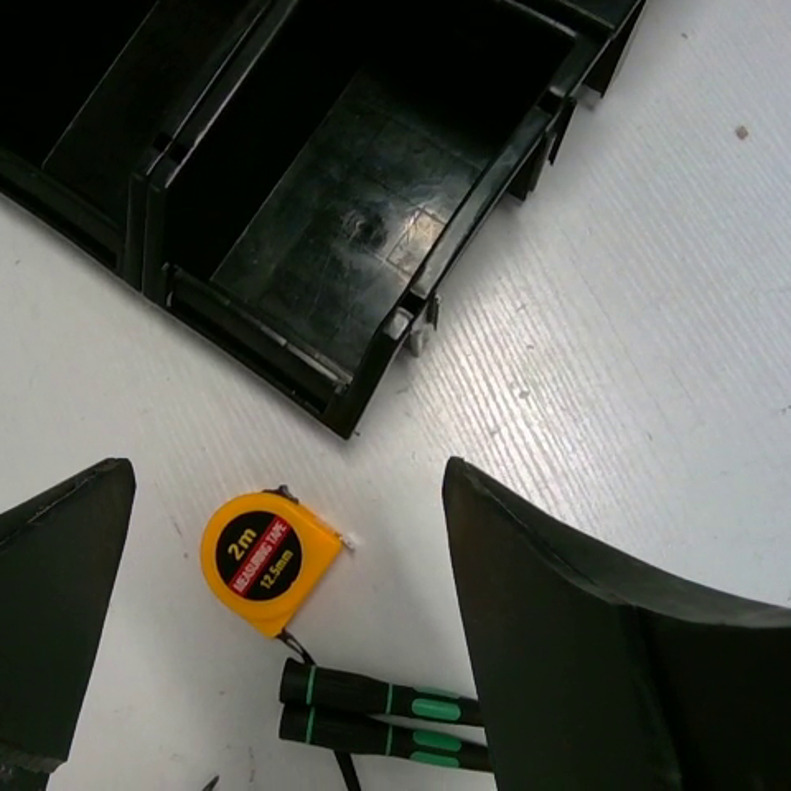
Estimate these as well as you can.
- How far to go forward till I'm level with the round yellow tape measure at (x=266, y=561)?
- Approx. 0.046 metres.
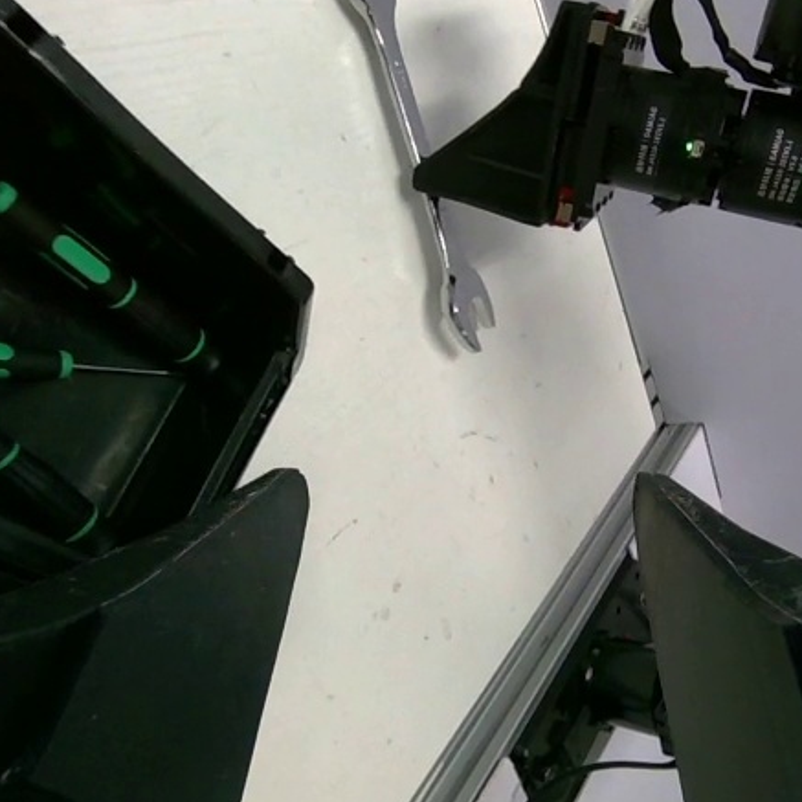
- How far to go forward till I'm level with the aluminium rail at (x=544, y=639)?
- Approx. 0.109 metres.
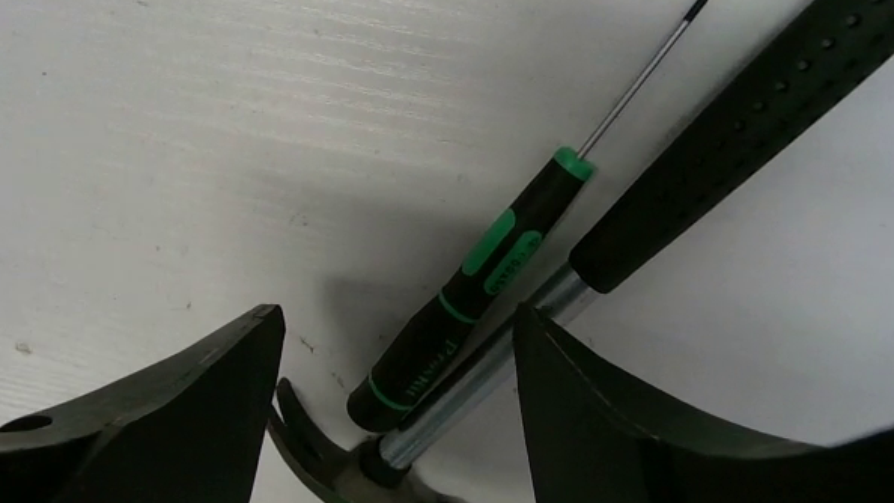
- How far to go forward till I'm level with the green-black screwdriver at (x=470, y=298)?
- Approx. 0.007 metres.
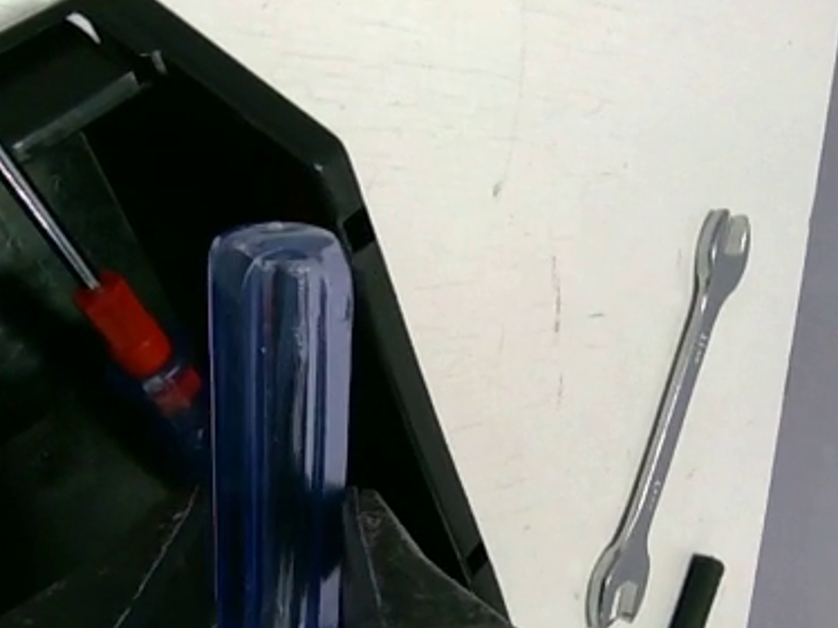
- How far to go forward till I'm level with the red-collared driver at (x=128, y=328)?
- Approx. 0.050 metres.
